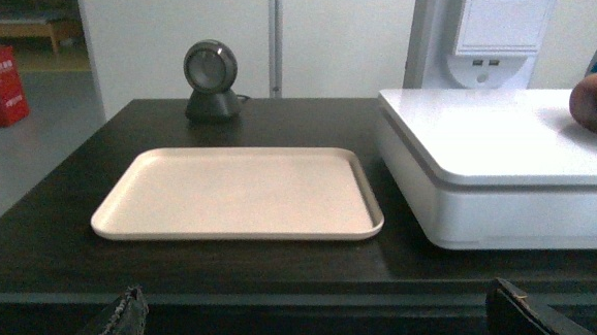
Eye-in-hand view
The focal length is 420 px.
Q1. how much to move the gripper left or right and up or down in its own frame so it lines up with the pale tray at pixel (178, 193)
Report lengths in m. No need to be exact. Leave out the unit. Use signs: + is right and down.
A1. [-0.13, 0.17]

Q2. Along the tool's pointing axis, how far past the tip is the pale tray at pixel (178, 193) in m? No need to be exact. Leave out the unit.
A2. 0.37

